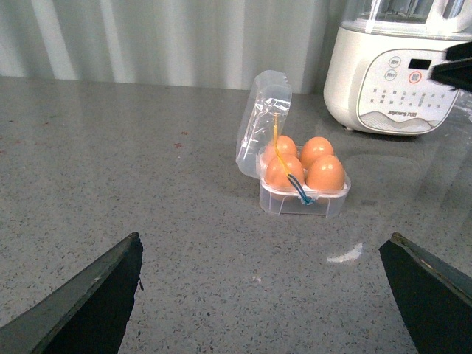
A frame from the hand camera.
Q: sideways offset the smooth orange-brown egg at [276, 178] vs gripper
Use centimetres. Use signs: + is right.
A: 3.5
Q: What is the forward (approach-axis) distance from the jaw tips to the smooth orange-brown egg at [276, 178] in centimetres?
A: 19.8
